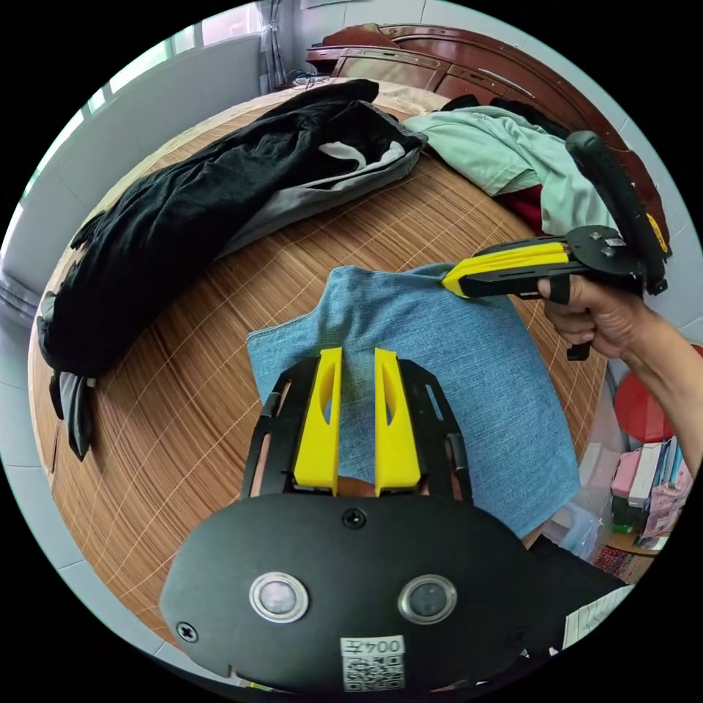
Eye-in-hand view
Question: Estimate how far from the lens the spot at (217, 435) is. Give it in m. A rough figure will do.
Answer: 0.22 metres

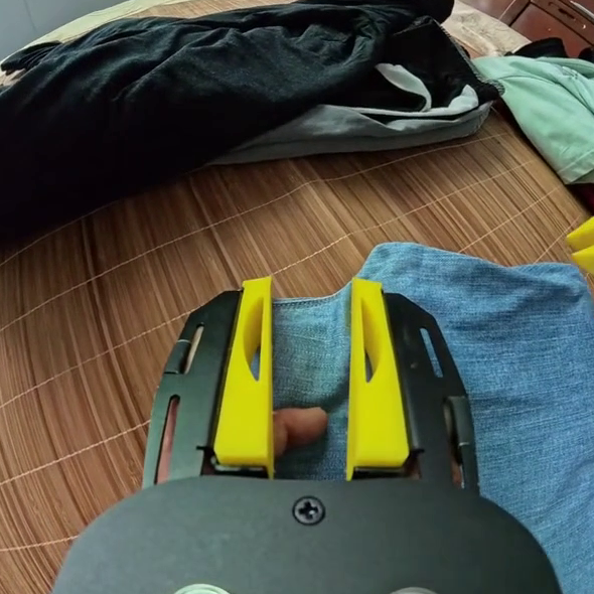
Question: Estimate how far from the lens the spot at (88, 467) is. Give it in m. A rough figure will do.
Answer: 0.17 metres

